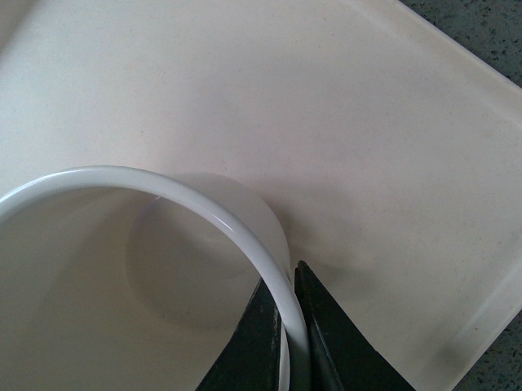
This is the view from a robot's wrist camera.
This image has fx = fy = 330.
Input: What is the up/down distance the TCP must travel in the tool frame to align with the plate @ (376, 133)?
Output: 1.6 centimeters up
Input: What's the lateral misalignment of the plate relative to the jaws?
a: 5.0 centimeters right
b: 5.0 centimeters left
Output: a
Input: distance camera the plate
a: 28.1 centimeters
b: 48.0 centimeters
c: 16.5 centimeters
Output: c
